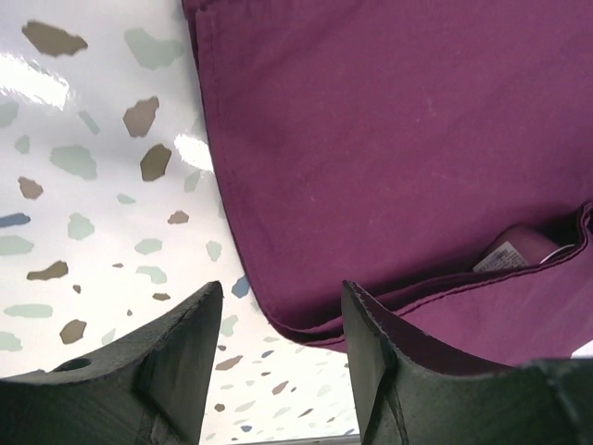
**How far apart are the jaw tips and the white label at (508,254)? (Unit: metres)**
0.253 m

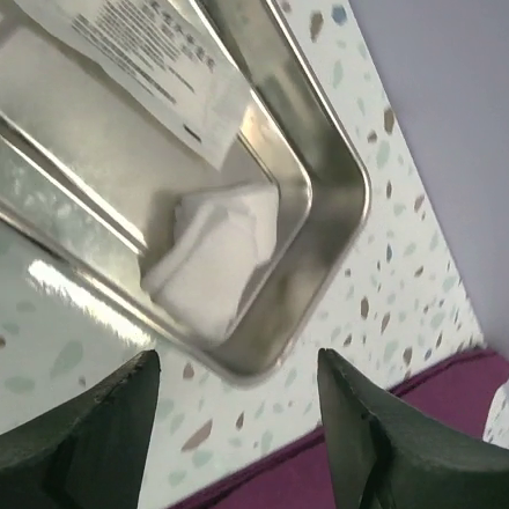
**How far apart are the jaw tips and the folded white gauze at (216,260)? (Unit: metres)**
0.109 m

